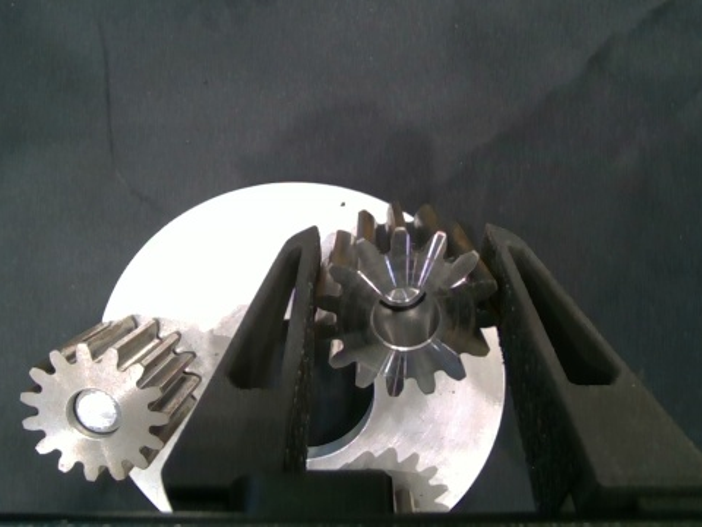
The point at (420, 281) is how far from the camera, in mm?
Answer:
102 mm
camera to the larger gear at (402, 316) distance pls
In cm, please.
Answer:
10.4 cm
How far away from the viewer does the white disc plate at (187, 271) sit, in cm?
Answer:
15.1 cm
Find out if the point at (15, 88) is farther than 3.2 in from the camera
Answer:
yep
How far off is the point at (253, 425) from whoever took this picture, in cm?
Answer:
7.1 cm
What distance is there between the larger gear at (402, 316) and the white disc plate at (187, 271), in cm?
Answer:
7.9 cm
